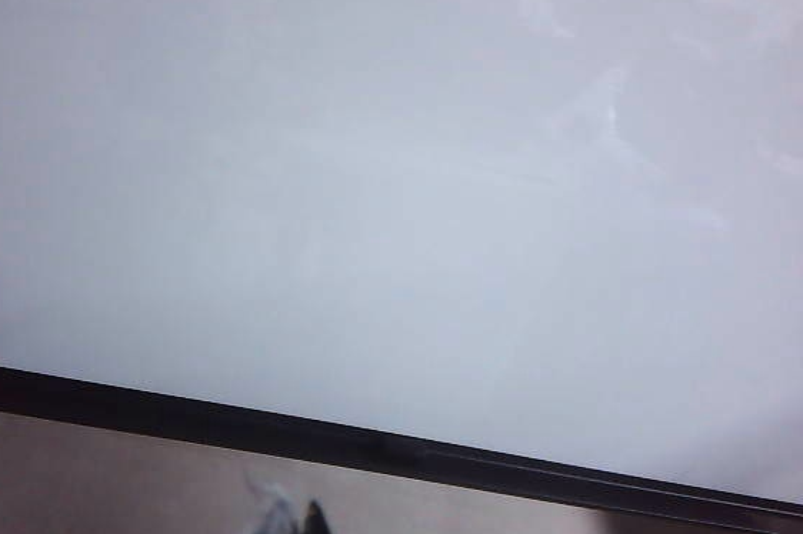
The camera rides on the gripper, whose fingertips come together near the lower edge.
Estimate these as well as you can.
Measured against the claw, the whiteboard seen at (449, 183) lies right.
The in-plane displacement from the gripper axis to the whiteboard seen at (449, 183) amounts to 62 mm right and 67 mm down.
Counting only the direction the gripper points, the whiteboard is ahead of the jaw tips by 307 mm.
